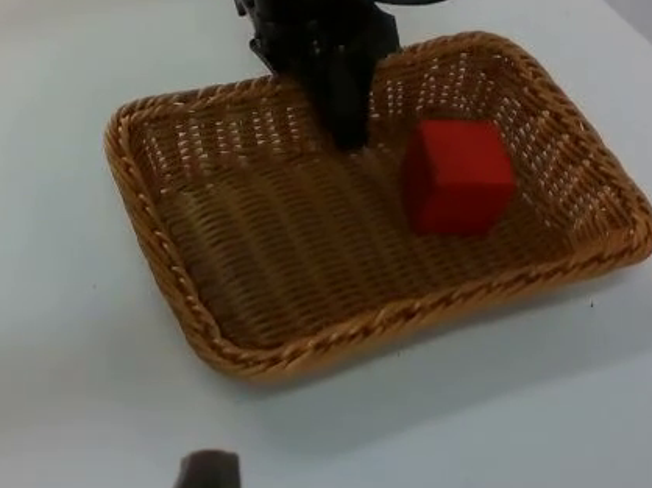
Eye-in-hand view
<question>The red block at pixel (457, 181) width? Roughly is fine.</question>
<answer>7 centimetres.</answer>
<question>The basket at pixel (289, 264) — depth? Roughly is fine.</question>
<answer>57 centimetres.</answer>
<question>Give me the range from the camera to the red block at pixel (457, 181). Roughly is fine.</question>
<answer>55 centimetres.</answer>
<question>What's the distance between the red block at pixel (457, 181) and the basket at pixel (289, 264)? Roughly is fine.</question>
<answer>11 centimetres.</answer>
